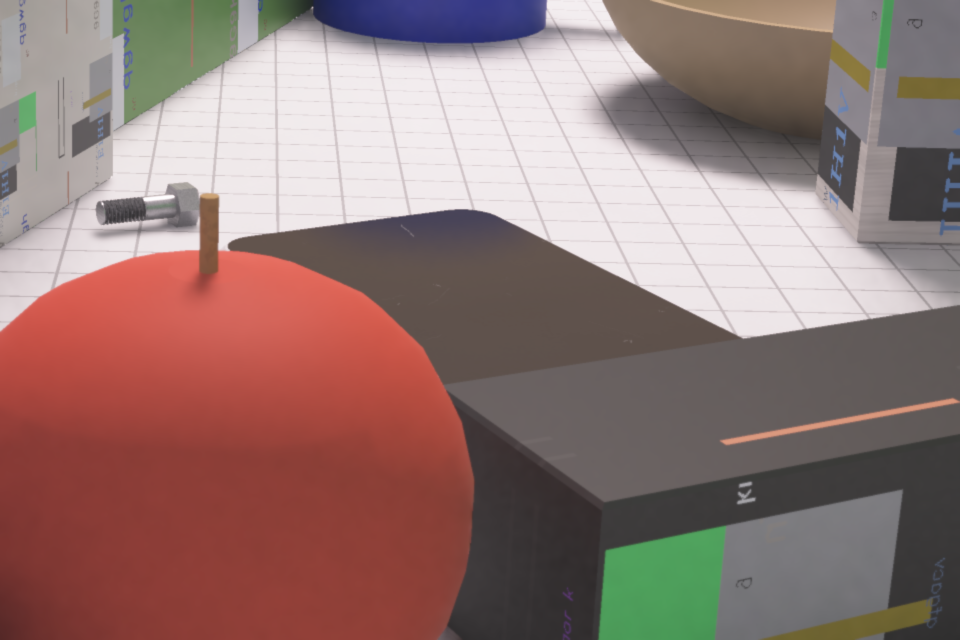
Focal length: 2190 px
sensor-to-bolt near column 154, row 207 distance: 20.4 inches
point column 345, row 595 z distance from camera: 10.6 inches
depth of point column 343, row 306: 11.2 inches
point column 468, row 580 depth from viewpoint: 13.0 inches
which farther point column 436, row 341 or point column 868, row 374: point column 436, row 341
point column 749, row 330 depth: 18.7 inches
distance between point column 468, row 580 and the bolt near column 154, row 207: 8.5 inches
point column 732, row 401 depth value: 13.1 inches
